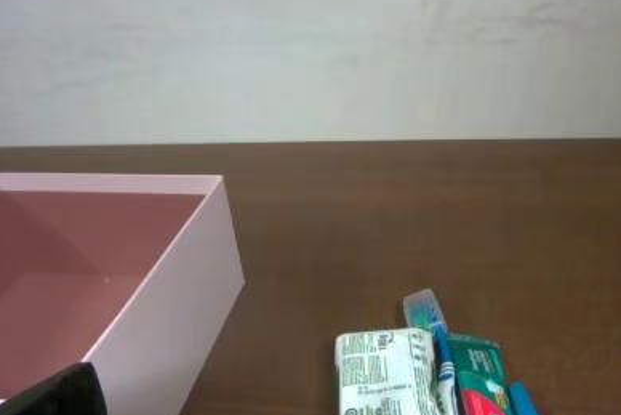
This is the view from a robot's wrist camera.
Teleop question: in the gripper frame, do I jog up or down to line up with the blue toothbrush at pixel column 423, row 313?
Down
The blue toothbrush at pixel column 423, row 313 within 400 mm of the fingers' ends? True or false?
True
